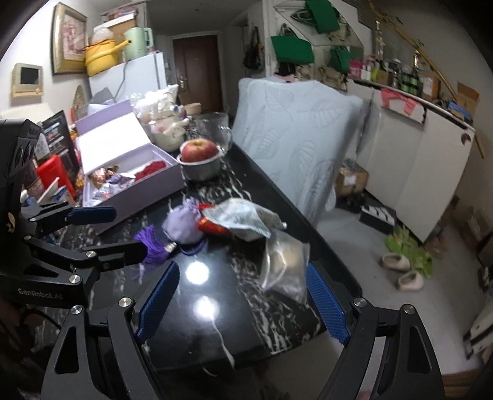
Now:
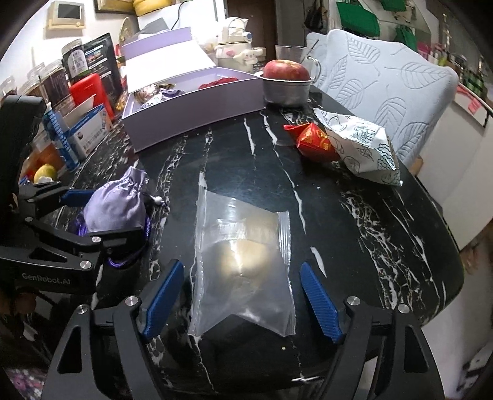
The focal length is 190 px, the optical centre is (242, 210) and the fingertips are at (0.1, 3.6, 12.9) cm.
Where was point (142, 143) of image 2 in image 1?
[100, 227]
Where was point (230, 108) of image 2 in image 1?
[158, 193]
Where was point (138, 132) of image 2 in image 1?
[95, 221]
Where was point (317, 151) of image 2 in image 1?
[214, 231]
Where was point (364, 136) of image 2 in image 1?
[242, 220]
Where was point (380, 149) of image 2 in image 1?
[255, 225]
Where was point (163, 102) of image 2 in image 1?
[110, 195]
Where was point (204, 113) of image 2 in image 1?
[140, 200]
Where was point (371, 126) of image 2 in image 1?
[246, 210]
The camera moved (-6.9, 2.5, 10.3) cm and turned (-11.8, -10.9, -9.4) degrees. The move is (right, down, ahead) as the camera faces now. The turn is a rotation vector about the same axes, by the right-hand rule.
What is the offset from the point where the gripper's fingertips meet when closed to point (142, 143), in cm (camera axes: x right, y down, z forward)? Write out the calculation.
Same point in image 1: (100, 227)
Lens distortion: too large to triangulate
Estimated depth ≈ 23.5 cm
Right of the camera ≈ -14.4 cm
Down from the camera ≈ -9.7 cm
From the fingertips = (right, down, depth) - fingertips = (-14.4, -9.7, 23.5) - (0.1, 3.6, 12.9) = (-14.5, -13.3, 10.6) cm
Would the fingertips close on that exact spot? no
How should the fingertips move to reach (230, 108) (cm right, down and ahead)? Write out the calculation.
Same point in image 1: (158, 193)
Lens distortion: too large to triangulate
Estimated depth ≈ 26.2 cm
Right of the camera ≈ -1.9 cm
Down from the camera ≈ -15.6 cm
From the fingertips = (right, down, depth) - fingertips = (-1.9, -15.6, 26.2) - (0.1, 3.6, 12.9) = (-2.0, -19.2, 13.3) cm
Would the fingertips close on that exact spot? no
